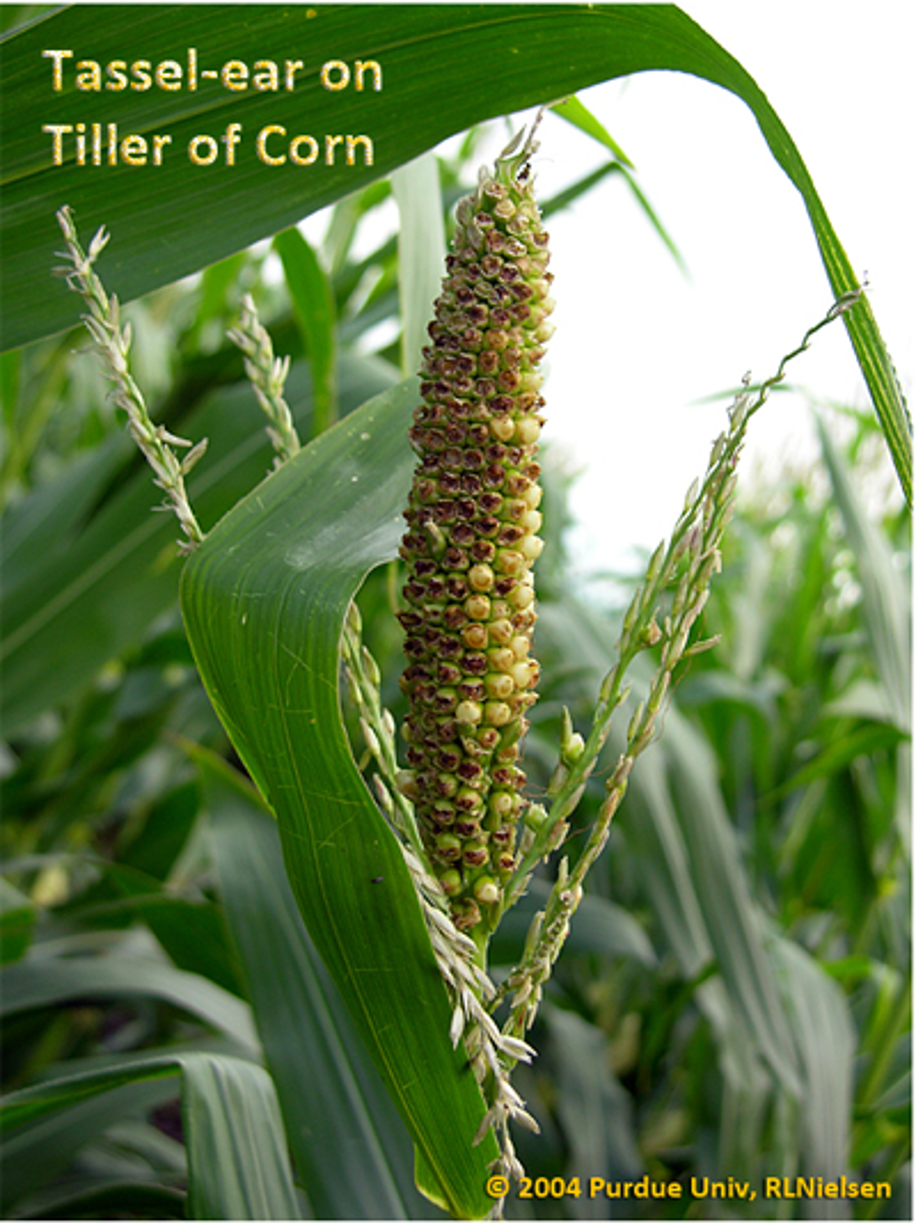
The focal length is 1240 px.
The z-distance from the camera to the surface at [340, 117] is 28.8 centimeters.
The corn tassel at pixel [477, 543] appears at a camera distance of 22.6 centimeters.
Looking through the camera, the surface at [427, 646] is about 23.0 centimeters away.
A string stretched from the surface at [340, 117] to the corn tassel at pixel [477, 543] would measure 12.3 centimeters.
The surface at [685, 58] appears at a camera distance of 25.3 centimeters.
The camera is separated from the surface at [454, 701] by 22.9 centimeters.
